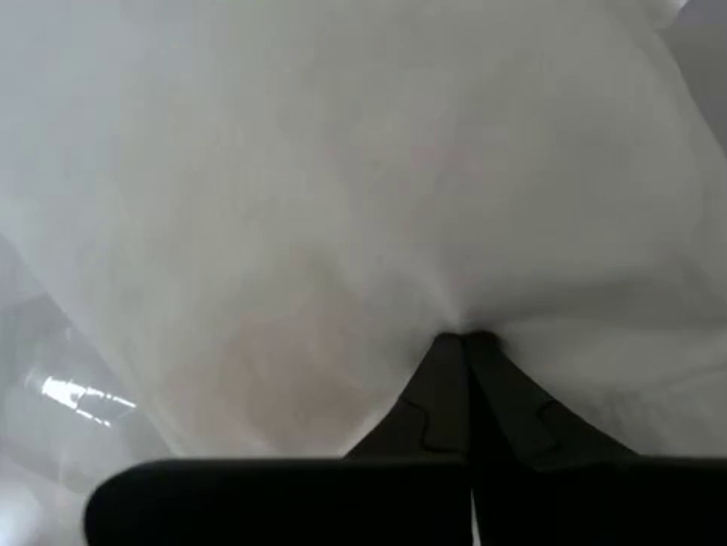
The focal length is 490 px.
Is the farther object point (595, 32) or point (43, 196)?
point (43, 196)

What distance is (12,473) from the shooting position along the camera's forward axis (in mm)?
145

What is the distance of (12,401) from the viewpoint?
13.7 centimetres

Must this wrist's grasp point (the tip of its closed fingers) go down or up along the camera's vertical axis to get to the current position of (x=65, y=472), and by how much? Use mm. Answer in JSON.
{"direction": "down", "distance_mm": 35}

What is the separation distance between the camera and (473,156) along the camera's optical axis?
0.325 feet

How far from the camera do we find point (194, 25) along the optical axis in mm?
105

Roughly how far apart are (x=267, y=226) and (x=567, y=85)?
0.225 feet

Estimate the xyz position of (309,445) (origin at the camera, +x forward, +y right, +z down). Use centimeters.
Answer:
(12.4, -1.3, 4.3)

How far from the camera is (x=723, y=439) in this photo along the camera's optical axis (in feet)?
0.329

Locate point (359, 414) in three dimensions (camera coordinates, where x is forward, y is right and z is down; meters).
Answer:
(0.119, -0.001, 0.034)

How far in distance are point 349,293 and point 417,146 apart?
3.5cm

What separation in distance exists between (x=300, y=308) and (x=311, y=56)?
0.177 ft

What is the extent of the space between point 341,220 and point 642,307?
6.7cm

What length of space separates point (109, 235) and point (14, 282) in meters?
0.031

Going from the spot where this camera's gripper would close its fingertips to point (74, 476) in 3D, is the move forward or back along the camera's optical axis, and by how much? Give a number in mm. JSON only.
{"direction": "forward", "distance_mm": 34}

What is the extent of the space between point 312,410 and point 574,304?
66 millimetres

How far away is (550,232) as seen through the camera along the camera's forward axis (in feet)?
0.320

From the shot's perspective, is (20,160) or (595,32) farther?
(20,160)

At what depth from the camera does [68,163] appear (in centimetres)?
11.9

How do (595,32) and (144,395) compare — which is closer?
(595,32)

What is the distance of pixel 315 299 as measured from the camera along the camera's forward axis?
4.46 inches

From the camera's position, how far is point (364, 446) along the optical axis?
6.1cm

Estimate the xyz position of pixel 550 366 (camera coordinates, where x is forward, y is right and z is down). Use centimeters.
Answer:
(10.5, 4.1, 2.1)

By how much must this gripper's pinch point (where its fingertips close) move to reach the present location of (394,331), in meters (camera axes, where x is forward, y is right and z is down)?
(0.004, -0.014, -0.006)

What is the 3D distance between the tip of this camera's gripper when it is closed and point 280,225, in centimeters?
4.9
